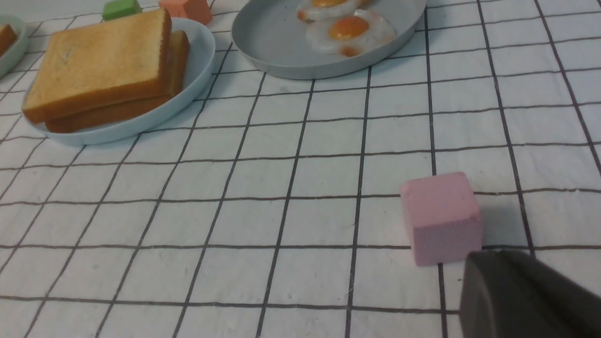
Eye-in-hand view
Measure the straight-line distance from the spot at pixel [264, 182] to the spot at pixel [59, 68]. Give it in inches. I get 9.2 inches.
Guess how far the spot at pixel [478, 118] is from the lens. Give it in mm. Roughly 344 millimetres from the viewpoint.
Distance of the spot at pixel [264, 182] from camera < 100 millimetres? no
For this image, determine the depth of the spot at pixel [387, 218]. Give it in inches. The depth is 11.7 inches.
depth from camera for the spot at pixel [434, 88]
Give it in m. I'd estimate 0.378 metres.
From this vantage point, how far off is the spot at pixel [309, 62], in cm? I'd estimate 43.7 centimetres.
